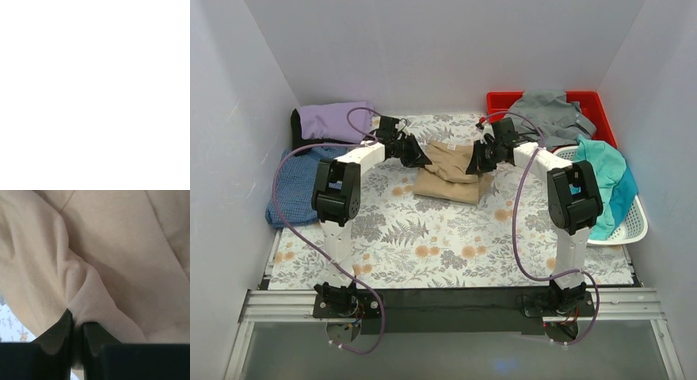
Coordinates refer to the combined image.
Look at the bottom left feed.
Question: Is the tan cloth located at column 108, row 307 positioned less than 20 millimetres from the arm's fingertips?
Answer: nope

